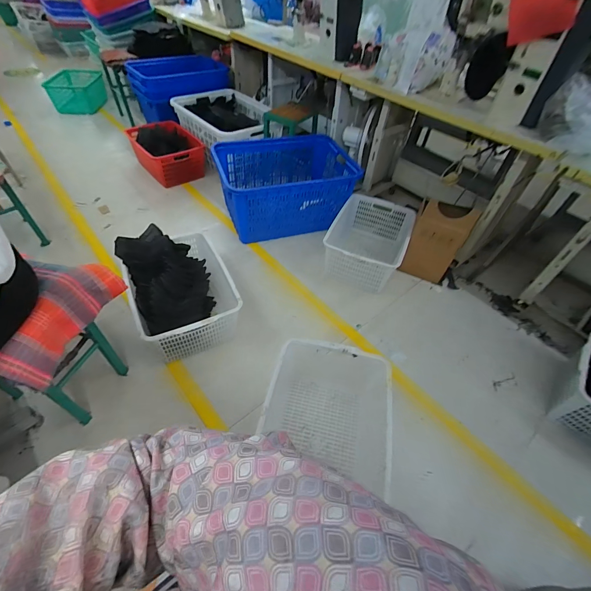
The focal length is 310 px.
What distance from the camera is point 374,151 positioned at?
1.797m

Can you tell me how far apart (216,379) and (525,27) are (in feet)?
5.768

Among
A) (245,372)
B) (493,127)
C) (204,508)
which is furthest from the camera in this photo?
(493,127)

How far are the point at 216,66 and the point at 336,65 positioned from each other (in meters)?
1.054

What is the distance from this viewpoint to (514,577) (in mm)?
1022

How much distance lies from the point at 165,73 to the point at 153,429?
227.5 cm

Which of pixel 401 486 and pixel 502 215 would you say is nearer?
pixel 401 486

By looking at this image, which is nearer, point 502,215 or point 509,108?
point 509,108

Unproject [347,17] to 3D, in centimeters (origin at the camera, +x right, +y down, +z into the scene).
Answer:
(26.9, -144.0, 159.8)

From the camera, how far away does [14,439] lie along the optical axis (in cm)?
103.4

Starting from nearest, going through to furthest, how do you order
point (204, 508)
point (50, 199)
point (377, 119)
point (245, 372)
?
point (204, 508), point (245, 372), point (377, 119), point (50, 199)

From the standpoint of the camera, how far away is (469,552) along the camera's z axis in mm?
1099

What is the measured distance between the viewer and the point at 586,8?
0.989 metres

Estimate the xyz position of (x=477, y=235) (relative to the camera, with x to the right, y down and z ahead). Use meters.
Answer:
(0.939, -0.312, 1.593)

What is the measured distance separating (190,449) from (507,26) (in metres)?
1.716

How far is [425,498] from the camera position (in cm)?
116.3

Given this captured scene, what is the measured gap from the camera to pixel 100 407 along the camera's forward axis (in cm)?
117.0

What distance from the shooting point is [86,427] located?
1135 mm

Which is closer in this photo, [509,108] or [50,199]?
[509,108]

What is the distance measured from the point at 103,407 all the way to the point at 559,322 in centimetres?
228.4

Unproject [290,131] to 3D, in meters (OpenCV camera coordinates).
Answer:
(-0.036, -1.088, 2.042)

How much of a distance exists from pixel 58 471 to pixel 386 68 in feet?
6.917

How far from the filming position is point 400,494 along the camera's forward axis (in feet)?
4.057
